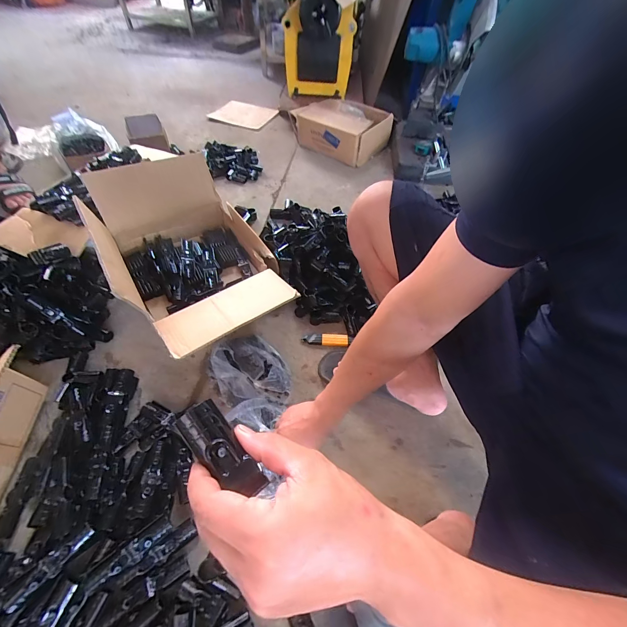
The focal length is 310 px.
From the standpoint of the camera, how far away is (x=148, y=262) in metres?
0.812

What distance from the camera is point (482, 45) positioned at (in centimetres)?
130.3

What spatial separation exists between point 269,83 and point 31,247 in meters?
2.041

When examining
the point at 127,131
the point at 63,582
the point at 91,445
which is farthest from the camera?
the point at 127,131

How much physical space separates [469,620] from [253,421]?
0.494 metres

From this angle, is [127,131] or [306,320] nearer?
[306,320]

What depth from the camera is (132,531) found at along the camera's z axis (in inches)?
21.05

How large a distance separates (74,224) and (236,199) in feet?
1.689

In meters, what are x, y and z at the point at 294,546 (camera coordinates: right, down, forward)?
(-0.010, 0.128, 0.167)

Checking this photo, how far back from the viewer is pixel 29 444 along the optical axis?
66.4 cm

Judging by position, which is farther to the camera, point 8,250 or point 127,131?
point 127,131

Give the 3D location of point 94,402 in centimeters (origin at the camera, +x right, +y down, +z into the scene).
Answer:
(-47.9, 19.4, 66.8)

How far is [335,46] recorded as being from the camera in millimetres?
1443

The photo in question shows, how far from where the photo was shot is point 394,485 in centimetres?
61.4

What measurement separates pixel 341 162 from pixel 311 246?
742 mm

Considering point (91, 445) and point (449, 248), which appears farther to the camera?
point (91, 445)

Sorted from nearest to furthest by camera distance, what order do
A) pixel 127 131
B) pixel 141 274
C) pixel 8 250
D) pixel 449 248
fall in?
pixel 449 248 → pixel 141 274 → pixel 8 250 → pixel 127 131

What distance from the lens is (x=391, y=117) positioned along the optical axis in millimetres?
1379

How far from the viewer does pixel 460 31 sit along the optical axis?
121.0cm

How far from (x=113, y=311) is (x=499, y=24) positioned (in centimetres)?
199.1

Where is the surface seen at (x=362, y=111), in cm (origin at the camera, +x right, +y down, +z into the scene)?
(21.2, -86.4, 131.1)

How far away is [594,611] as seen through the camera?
0.183 meters

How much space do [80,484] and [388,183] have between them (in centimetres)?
76.5
